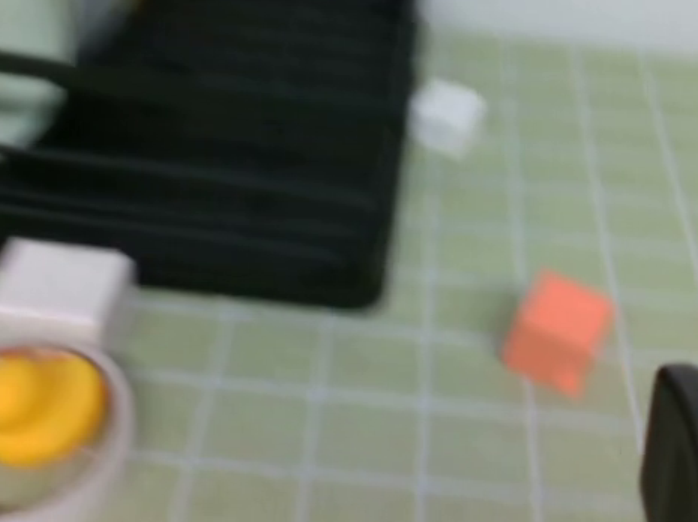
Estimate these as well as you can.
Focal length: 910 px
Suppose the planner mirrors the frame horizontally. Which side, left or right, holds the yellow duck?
right
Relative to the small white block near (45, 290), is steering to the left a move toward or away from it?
toward
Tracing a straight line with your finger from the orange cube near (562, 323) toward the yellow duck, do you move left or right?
left
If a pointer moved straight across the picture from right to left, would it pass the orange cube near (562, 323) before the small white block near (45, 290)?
yes
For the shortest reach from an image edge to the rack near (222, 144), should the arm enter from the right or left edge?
left
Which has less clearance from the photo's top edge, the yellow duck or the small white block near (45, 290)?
the small white block
